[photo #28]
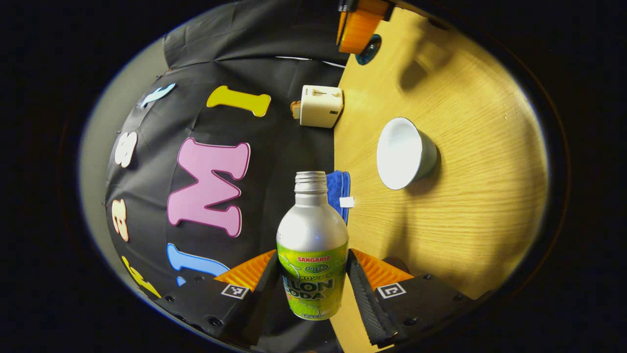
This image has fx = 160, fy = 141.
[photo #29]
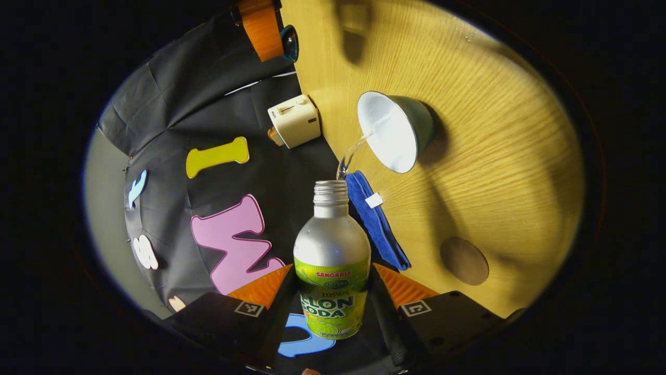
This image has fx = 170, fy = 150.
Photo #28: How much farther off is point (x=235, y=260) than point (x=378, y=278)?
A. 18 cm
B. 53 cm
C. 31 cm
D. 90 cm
C
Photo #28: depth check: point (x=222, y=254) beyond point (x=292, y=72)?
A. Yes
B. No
B
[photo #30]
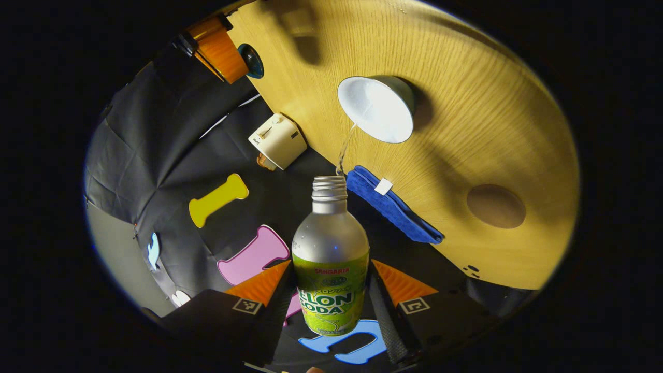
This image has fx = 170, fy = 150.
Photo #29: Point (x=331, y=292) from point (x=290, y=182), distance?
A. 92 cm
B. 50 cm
B
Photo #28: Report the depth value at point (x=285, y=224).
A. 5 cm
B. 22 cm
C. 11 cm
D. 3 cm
C
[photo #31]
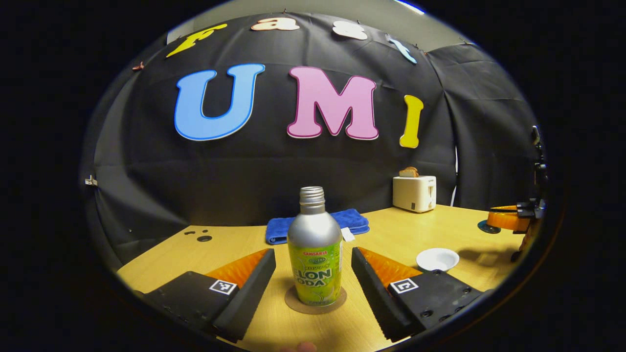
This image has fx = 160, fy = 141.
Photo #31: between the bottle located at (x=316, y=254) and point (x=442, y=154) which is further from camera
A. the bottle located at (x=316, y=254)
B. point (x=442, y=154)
B
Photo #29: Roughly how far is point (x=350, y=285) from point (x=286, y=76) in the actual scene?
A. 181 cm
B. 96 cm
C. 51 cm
B
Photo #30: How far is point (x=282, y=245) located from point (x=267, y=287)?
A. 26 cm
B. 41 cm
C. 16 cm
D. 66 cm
B
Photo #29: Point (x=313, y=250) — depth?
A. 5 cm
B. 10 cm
B
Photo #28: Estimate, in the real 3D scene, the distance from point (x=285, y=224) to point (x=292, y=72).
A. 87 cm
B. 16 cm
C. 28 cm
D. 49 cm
A
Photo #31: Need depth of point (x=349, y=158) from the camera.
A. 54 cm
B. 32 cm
A
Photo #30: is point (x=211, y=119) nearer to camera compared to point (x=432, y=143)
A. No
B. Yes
A
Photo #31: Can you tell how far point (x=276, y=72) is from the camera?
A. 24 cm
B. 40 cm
B
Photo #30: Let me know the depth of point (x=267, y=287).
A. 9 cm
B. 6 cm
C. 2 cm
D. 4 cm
A
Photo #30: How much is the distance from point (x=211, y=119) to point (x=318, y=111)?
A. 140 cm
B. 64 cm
B
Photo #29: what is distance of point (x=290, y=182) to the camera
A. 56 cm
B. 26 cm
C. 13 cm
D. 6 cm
A
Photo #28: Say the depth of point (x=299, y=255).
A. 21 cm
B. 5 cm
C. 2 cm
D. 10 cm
D
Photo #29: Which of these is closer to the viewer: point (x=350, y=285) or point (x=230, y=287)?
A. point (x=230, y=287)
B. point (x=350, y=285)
B
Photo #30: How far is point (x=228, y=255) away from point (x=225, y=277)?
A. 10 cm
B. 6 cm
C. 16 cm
A
